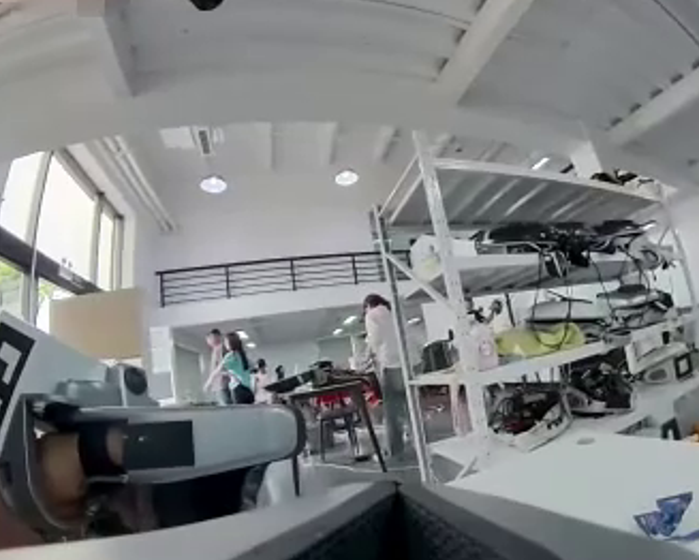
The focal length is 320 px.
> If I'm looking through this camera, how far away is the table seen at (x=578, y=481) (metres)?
Somewhere near 0.55 m.
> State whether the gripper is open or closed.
It can't be told from this photo, as the gripper's jaws aren't clearly both in view.
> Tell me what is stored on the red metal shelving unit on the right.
The shelving unit is white, not red, and it holds a jumble of equipment and cables.
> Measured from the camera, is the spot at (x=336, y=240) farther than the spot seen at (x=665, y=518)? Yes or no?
Yes.
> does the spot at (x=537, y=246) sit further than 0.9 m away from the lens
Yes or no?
Yes.
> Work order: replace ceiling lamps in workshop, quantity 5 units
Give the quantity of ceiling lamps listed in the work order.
5 units
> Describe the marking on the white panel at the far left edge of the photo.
It has a bold black printed marking on a white background.
